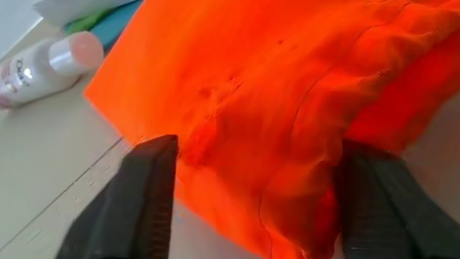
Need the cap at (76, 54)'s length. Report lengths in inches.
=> about 1.6 in
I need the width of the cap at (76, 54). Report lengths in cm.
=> about 2.6 cm
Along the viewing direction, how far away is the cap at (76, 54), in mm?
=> about 268 mm
